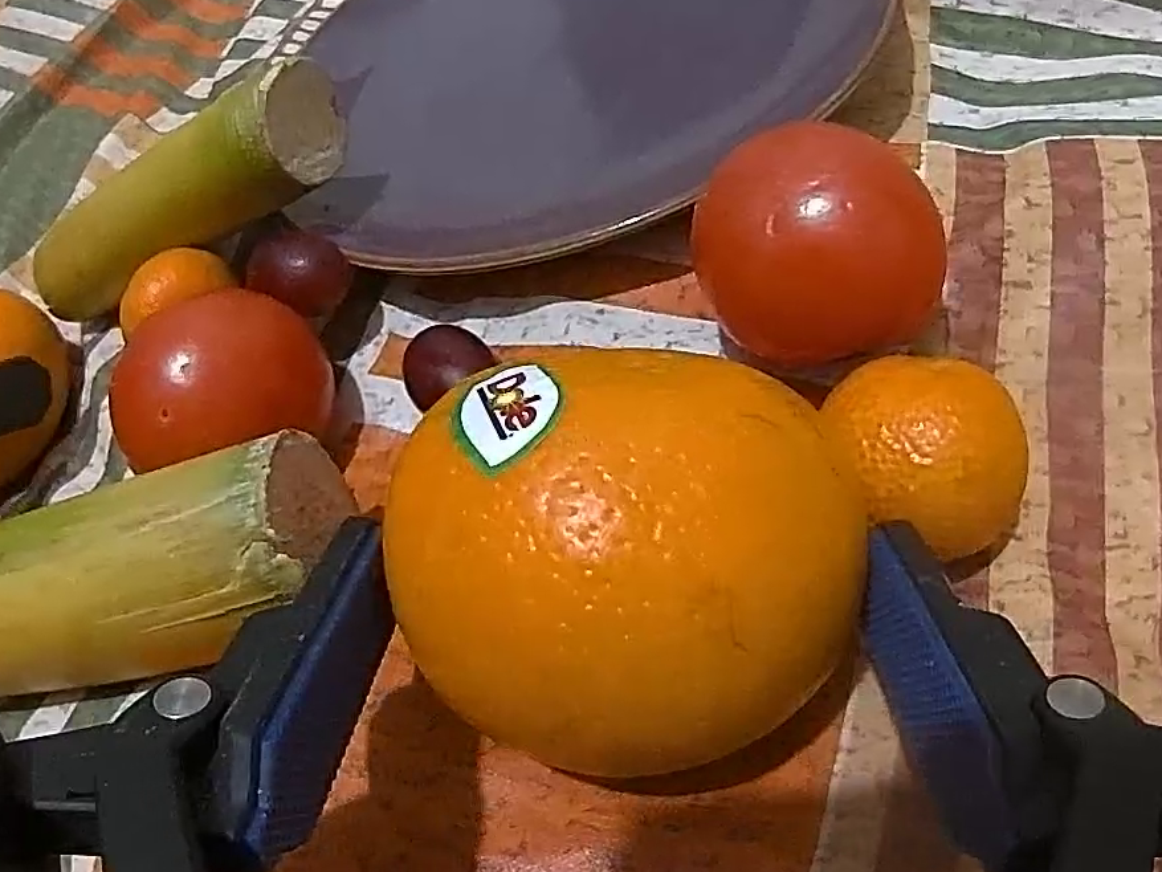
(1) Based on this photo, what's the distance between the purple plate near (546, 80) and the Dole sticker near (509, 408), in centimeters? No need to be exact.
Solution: 16 centimeters.
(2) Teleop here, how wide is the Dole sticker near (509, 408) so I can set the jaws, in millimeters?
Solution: 13 millimeters.
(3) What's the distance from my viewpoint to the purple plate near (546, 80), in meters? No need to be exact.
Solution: 0.23 meters.
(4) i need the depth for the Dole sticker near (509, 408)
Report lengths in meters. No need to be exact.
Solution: 0.09 meters.
